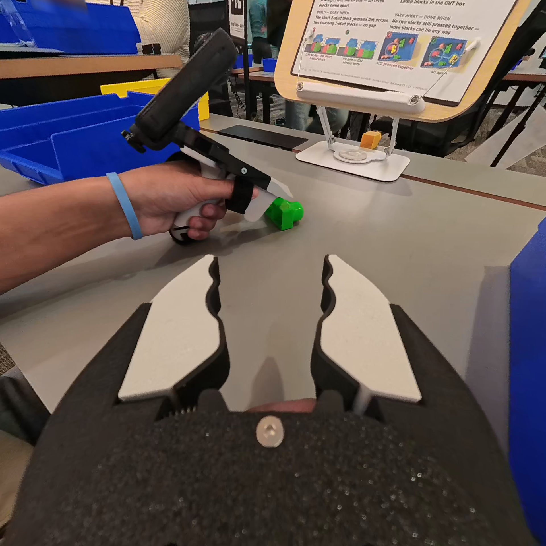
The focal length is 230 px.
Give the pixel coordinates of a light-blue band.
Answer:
[125, 206]

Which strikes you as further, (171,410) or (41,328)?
(41,328)

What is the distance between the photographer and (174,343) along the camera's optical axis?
7.4 cm

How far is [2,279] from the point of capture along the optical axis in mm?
202

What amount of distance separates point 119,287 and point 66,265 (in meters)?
0.084

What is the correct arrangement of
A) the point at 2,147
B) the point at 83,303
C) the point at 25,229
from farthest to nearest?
1. the point at 2,147
2. the point at 83,303
3. the point at 25,229

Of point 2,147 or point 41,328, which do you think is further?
point 2,147

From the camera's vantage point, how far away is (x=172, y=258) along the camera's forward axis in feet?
0.922

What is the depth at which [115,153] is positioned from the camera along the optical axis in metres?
0.362

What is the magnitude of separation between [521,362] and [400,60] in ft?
1.398

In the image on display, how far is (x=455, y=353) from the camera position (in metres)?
0.199

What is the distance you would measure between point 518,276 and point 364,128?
2545 millimetres

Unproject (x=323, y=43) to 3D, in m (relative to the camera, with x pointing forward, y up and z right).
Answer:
(0.393, 0.394, 0.086)

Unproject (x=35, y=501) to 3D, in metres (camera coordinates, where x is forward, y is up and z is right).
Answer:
(0.043, -0.043, -0.044)

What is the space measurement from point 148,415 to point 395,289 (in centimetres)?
25.6

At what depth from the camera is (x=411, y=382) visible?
6.3 cm

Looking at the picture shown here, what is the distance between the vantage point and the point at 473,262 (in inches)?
11.14

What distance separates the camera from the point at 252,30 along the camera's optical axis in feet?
11.387
